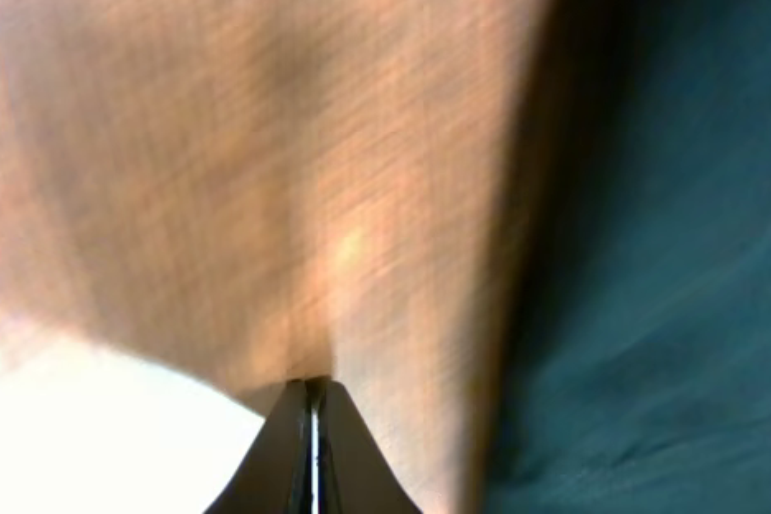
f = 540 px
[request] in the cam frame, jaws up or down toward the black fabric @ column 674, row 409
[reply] Down.
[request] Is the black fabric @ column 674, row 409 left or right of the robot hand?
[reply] Right.
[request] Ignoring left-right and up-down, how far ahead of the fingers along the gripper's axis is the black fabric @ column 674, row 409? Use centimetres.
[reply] 3.3 cm.
